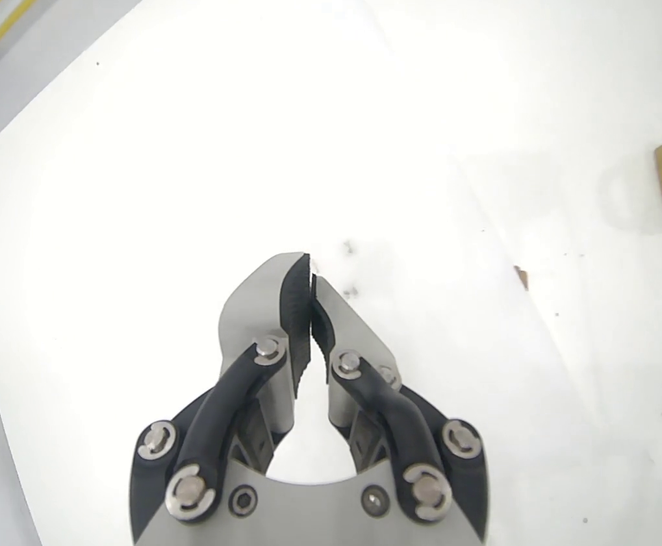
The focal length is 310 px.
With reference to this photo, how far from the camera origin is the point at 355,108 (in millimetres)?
199

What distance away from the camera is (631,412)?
0.151 meters

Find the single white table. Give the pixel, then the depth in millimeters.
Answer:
(200, 130), 224 millimeters

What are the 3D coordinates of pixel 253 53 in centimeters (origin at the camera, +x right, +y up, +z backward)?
(-5.6, 15.8, -22.1)

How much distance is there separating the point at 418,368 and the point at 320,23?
235mm

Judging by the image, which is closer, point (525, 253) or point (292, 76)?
point (525, 253)

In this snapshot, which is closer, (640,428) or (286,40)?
(640,428)

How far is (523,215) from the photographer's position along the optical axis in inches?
6.76

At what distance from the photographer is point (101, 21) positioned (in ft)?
3.673

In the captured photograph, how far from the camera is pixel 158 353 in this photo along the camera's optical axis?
0.693 ft

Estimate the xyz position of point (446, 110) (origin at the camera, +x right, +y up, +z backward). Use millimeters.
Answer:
(69, 97, -186)

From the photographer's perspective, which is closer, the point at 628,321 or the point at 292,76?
the point at 628,321

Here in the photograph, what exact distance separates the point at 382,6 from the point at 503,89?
0.322 ft

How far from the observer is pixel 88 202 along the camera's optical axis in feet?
0.797

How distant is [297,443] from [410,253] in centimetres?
13.3

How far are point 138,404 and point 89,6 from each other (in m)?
1.719

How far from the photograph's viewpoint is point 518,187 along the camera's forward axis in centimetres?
17.4

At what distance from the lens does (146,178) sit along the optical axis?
0.231m
